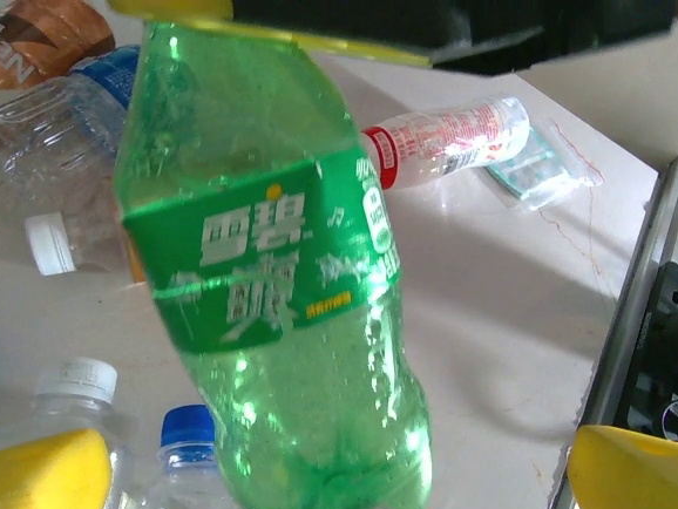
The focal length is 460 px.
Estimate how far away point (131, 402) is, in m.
0.230
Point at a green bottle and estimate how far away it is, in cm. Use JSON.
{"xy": [248, 182], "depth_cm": 8.2}
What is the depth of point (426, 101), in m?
0.446
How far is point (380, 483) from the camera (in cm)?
11.0
